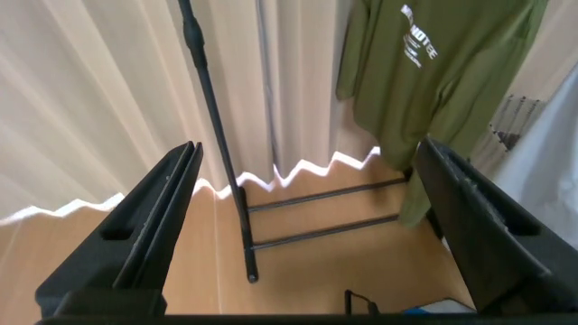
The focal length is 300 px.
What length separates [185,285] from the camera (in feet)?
3.530

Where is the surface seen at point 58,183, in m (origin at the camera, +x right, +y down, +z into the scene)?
(-0.893, 0.088, 1.153)

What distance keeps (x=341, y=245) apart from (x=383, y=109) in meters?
0.571

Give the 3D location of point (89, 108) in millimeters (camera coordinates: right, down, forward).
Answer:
(-604, -164, 909)

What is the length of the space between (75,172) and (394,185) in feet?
4.239

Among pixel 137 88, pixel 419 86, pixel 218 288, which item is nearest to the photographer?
pixel 419 86

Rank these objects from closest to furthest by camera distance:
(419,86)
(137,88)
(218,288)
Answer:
(419,86) < (137,88) < (218,288)

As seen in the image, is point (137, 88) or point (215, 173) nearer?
point (137, 88)

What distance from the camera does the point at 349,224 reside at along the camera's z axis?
1.193 m

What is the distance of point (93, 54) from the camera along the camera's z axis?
76.6 cm

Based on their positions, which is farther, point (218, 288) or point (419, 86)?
point (218, 288)

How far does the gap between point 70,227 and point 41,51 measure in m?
0.854

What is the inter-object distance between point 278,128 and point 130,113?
19.04 inches

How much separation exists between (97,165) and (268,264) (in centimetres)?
73.2

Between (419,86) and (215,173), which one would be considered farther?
(215,173)

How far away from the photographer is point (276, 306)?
3.329 ft

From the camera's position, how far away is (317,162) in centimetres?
130.6

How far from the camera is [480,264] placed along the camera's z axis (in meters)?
0.111

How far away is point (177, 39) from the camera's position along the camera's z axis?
2.430 feet

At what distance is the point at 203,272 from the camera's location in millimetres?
1102

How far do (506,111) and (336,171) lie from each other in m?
0.670

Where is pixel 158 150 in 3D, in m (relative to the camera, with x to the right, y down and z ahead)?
(-0.451, -0.041, 1.050)

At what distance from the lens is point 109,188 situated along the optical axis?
3.985ft
